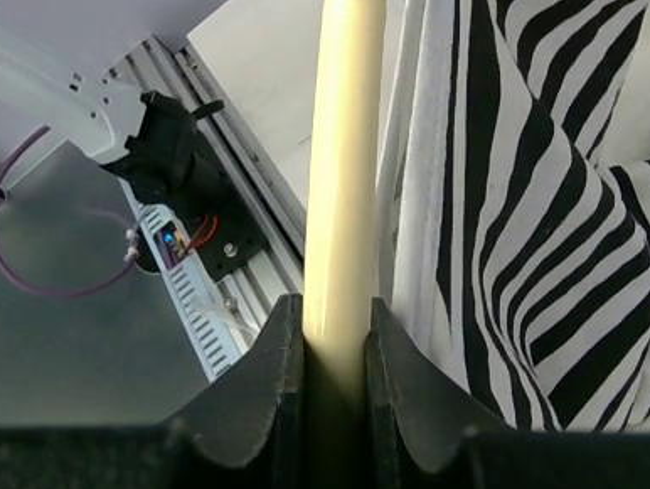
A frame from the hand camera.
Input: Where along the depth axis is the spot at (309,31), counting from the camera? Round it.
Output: 0.77 m.
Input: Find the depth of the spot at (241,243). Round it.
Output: 0.67 m.
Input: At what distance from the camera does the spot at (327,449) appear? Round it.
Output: 0.11 m.
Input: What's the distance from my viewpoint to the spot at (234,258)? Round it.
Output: 0.67 m.
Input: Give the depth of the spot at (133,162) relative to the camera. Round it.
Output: 0.60 m.
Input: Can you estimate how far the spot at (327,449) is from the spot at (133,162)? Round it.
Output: 0.53 m.
